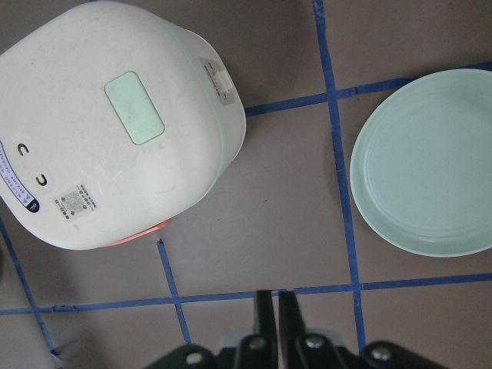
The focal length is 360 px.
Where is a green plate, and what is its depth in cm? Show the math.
Location: (420, 165)
Endpoints: (420, 78), (420, 254)
Size in the image = 254 - 78 = 176 px
True size: about 19.4 cm
Distance from the camera = focal length * true size / size in the image = 360 * 19.4 / 176 = 39.7 cm
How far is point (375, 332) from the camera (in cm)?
46.5
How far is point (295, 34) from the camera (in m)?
0.38
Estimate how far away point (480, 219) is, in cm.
39.2
